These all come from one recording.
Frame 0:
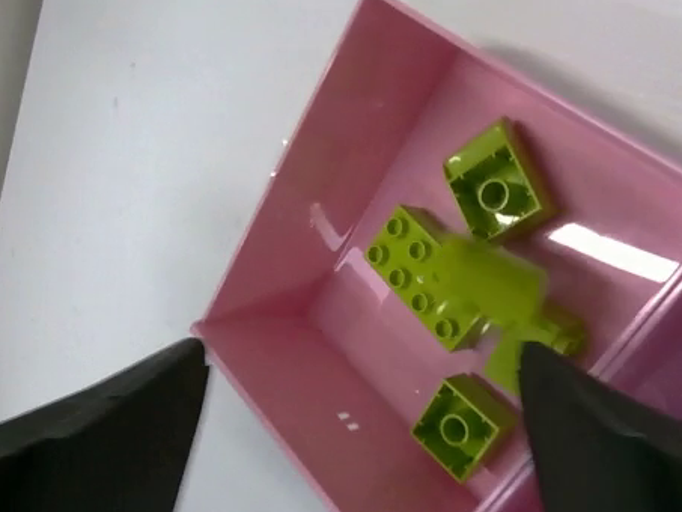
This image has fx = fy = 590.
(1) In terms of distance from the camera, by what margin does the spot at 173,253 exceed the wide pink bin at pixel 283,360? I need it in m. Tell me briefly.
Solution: Close to 0.124 metres.
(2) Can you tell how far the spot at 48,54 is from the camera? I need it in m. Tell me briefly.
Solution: About 0.525 metres.
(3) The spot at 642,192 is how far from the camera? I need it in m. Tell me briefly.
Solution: About 0.215 metres.
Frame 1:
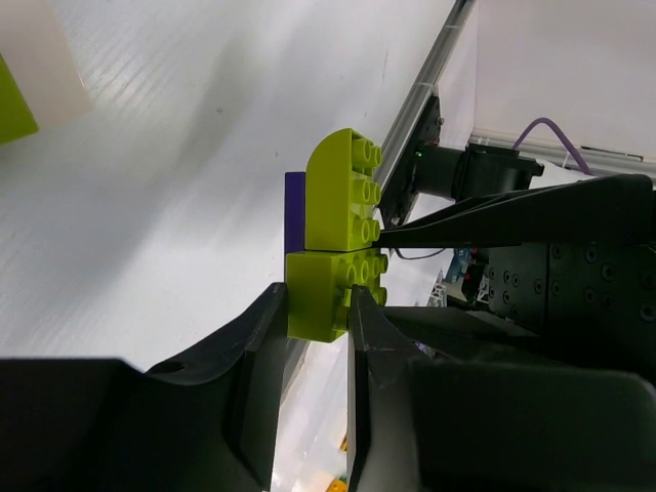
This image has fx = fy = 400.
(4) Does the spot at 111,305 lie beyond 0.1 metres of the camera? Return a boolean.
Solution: True
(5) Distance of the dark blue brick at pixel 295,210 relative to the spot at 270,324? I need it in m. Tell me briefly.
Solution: Estimated: 0.068 metres.
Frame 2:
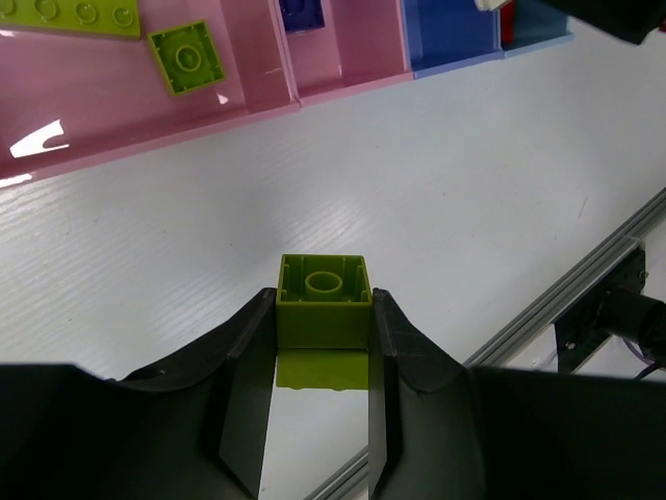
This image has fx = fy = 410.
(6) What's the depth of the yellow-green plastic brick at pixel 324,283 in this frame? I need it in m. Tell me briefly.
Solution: Depth: 0.149 metres.
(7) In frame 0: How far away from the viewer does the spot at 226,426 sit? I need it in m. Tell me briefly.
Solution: 0.368 metres from the camera.
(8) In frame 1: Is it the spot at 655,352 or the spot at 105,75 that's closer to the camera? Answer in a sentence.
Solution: The spot at 655,352 is in front.
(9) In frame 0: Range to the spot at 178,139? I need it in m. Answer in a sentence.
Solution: The camera is 0.406 metres from the spot at 178,139.
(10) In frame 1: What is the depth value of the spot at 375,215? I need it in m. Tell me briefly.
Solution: Around 0.459 metres.
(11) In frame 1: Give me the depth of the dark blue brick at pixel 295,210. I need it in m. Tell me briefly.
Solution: About 0.165 metres.
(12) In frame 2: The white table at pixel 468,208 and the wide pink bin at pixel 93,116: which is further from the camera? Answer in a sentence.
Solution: The more distant is the white table.
